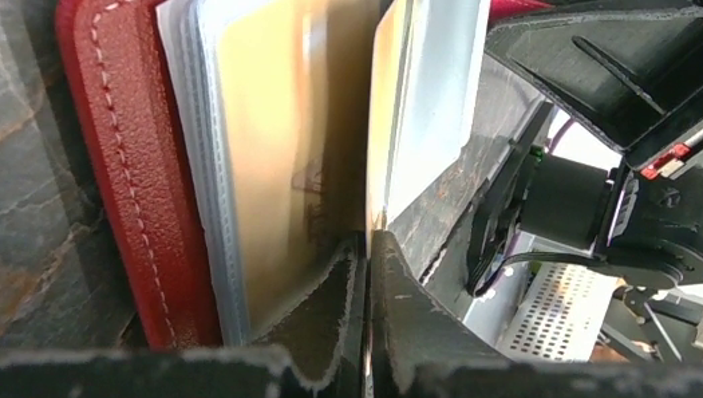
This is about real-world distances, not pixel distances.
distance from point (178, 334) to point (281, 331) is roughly 2.5 cm
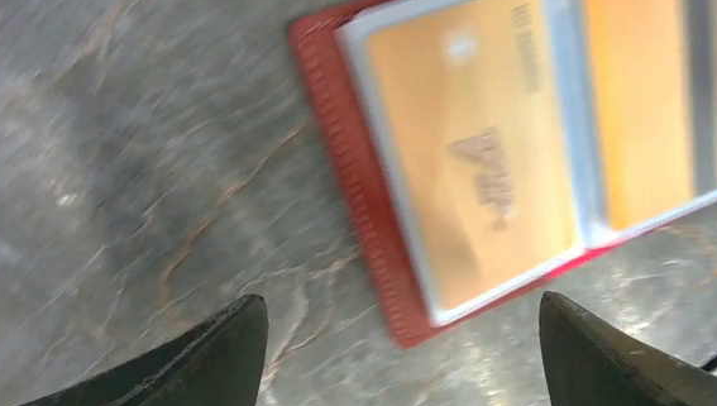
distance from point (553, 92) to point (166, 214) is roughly 11.4 cm
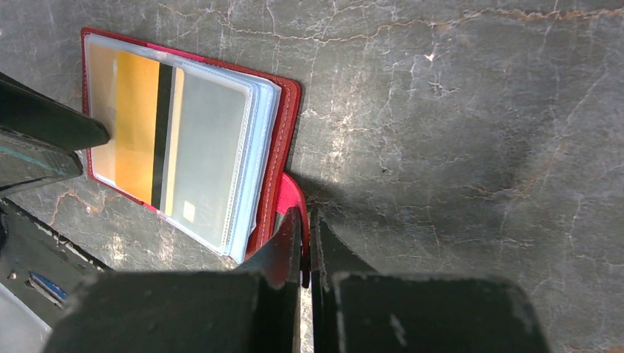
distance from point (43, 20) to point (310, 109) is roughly 22.3 cm
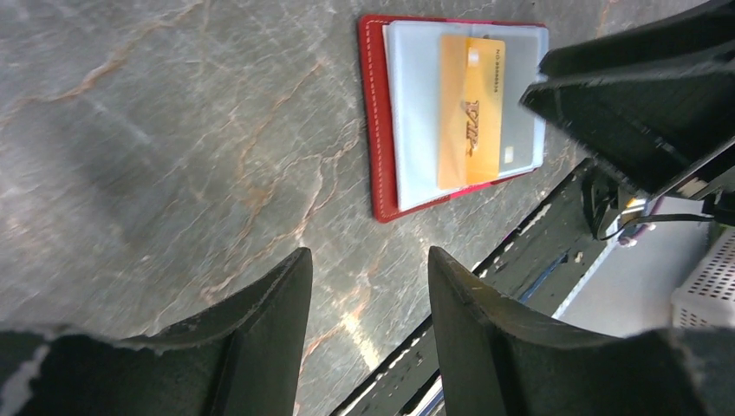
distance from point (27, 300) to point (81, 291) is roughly 1.4 cm
